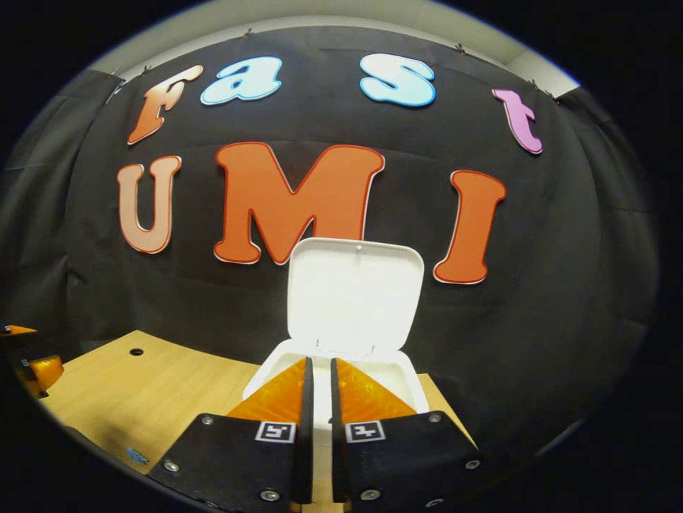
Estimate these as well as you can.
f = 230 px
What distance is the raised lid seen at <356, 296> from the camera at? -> 28.4 cm
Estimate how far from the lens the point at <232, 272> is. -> 46.4 cm
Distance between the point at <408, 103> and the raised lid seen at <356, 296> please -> 46.2 cm
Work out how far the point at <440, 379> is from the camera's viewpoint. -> 56.0 cm
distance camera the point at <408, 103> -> 37.7 cm
